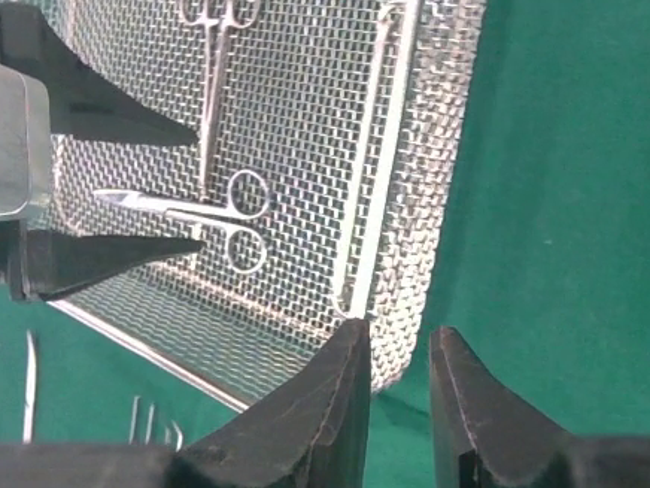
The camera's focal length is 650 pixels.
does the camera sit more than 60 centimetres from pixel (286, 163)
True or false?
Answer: false
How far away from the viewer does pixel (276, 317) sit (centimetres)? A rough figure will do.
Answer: around 37 centimetres
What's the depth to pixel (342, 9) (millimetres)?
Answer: around 328 millimetres
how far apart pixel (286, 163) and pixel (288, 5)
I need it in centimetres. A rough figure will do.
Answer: around 8 centimetres
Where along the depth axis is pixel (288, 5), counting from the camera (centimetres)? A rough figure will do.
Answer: around 35 centimetres
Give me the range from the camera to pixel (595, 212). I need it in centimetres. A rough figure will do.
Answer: around 26 centimetres
